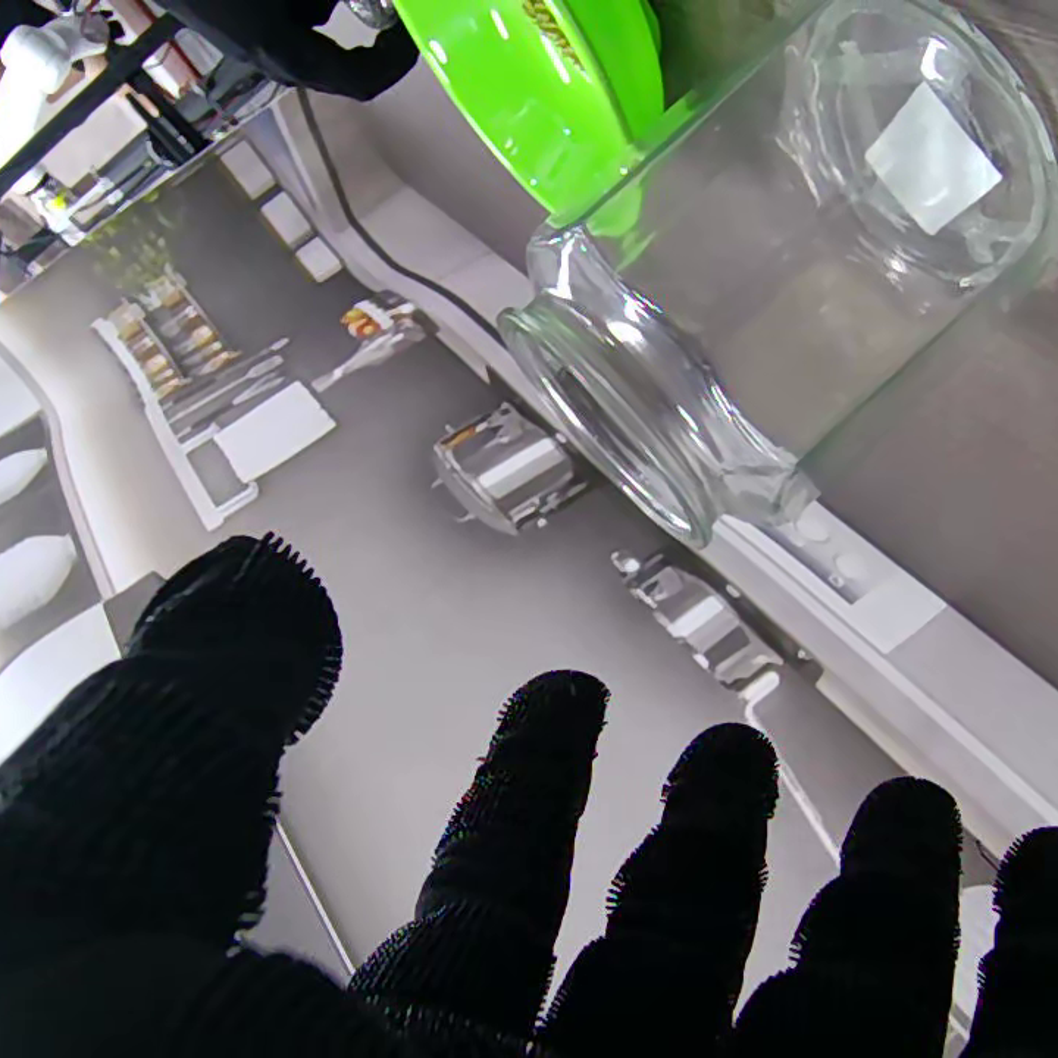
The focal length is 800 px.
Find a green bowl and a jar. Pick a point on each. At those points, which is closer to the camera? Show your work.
Green bowl: at (545, 63), depth ≈ 32.9 cm
Jar: at (833, 207), depth ≈ 24.9 cm
Compare the depths: 24.9 < 32.9
Closer to the camera: jar
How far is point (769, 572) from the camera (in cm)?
57.4
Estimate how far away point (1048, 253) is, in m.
0.244
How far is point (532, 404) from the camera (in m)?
0.716
